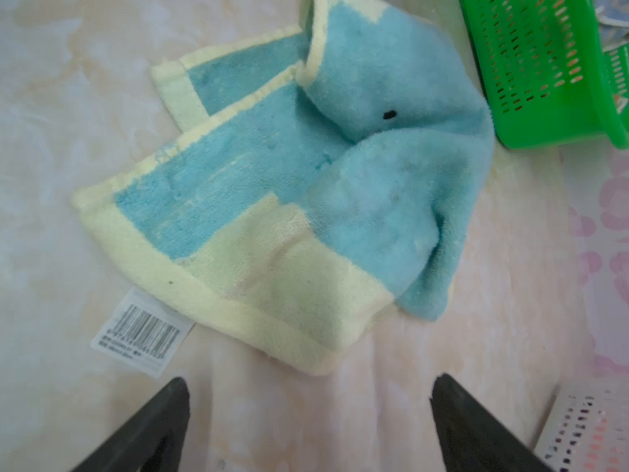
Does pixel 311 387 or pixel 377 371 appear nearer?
pixel 311 387

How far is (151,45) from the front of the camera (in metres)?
0.13

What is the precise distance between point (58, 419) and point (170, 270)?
2.41 inches

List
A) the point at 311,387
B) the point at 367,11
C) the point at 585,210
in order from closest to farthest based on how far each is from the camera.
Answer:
the point at 367,11
the point at 311,387
the point at 585,210

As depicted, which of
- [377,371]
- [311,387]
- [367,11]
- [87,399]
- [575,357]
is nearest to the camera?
[87,399]

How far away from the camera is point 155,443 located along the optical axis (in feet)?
0.24

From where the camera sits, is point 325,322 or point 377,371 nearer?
point 325,322

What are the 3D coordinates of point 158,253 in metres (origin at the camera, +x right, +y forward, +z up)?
(-0.071, 0.122, -0.007)

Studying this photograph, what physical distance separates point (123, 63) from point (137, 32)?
0.02 m

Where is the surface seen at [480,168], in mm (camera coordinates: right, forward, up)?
(95, 158, 36)

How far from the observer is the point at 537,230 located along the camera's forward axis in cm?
35.7

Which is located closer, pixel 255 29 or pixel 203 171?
pixel 203 171

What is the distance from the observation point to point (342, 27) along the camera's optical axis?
119mm

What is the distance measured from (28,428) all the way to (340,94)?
0.18 meters

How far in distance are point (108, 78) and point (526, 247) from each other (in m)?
0.41

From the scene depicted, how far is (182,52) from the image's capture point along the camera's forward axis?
140 millimetres

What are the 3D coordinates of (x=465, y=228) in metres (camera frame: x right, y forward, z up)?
(0.089, 0.163, 0.004)

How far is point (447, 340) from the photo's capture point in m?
0.23

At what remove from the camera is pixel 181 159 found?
0.431ft

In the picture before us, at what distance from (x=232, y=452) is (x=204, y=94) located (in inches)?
6.58

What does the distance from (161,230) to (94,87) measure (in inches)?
2.55

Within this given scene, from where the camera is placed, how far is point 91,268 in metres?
0.11

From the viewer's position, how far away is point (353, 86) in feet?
0.44
